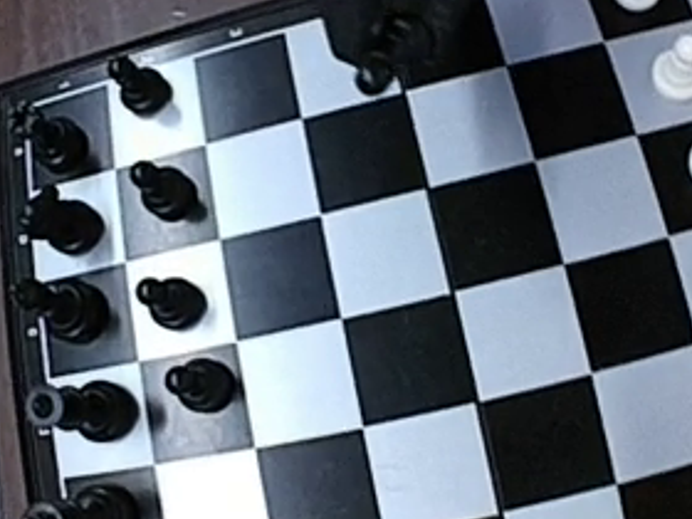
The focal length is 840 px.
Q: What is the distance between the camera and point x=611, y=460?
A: About 8.5 inches.
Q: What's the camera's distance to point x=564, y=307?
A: About 9.0 inches.
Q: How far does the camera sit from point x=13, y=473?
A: About 10.5 inches.
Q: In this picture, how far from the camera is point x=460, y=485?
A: About 8.8 inches.
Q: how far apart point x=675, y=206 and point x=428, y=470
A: About 4.0 inches.
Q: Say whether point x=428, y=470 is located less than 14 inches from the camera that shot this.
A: Yes.
